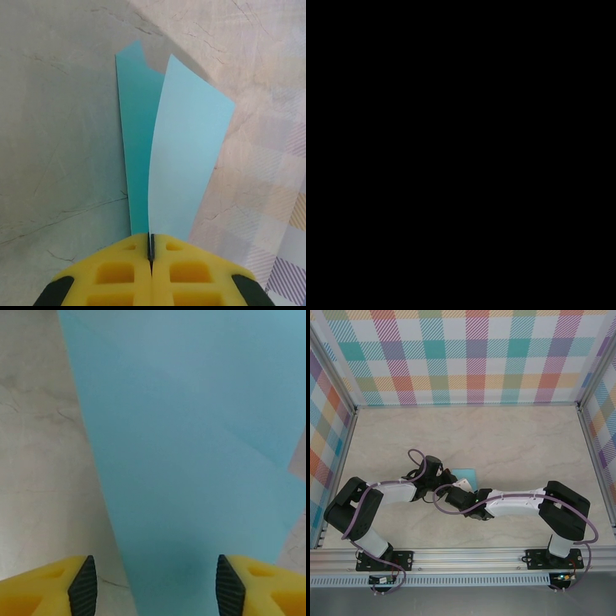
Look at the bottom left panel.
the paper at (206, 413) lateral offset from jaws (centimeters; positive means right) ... +2.0
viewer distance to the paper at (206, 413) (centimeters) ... 13.0
